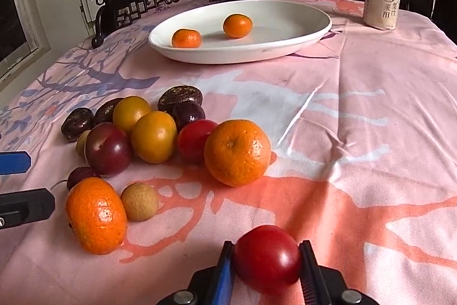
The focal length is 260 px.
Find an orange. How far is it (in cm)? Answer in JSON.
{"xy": [237, 151], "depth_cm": 14.2}
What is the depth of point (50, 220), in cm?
15.0
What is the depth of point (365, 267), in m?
0.125
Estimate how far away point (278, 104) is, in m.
0.219
